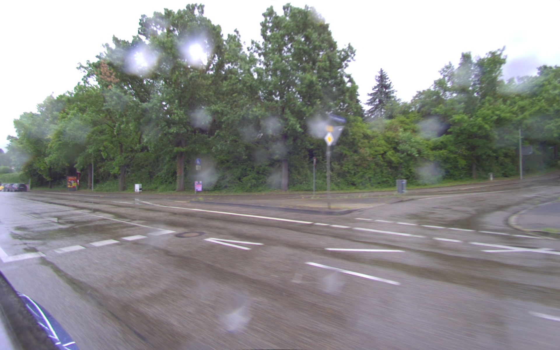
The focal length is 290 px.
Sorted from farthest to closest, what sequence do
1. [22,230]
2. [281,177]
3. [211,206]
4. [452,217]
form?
1. [281,177]
2. [211,206]
3. [452,217]
4. [22,230]

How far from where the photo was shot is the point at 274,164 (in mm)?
28452

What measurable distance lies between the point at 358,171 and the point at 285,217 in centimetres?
1764

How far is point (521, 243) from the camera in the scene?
793 cm

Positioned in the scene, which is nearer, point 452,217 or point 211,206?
point 452,217

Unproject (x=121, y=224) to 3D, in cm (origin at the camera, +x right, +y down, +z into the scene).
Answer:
(-548, 173, 1037)

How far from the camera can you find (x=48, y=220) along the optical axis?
11.7m

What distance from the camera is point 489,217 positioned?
1023cm

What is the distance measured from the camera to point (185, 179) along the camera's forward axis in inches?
1296

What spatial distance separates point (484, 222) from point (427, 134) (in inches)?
1057

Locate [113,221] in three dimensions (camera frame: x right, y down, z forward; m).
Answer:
(-6.13, 1.74, 11.04)

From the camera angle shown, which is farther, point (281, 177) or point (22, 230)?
point (281, 177)

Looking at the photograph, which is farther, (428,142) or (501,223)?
(428,142)

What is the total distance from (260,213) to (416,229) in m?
6.09

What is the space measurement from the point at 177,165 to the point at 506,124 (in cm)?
3237

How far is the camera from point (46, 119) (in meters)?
45.5

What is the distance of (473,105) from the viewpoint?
31779mm

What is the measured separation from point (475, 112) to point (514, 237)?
2773 cm

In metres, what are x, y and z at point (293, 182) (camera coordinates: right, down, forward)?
(1.67, 0.73, 26.78)

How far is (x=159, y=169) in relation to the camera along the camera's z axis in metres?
34.4

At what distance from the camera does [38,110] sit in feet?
147

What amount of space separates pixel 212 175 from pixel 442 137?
87.9 ft

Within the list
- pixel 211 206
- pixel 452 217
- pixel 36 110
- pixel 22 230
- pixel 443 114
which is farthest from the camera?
pixel 36 110
